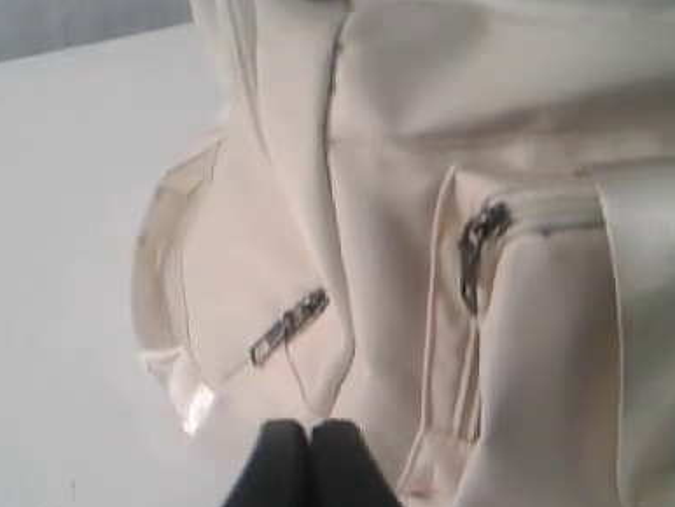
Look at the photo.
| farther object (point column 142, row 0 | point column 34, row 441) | point column 142, row 0 |
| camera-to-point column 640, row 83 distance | 25 centimetres |
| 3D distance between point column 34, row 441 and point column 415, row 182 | 24 centimetres |
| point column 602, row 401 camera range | 26 centimetres |
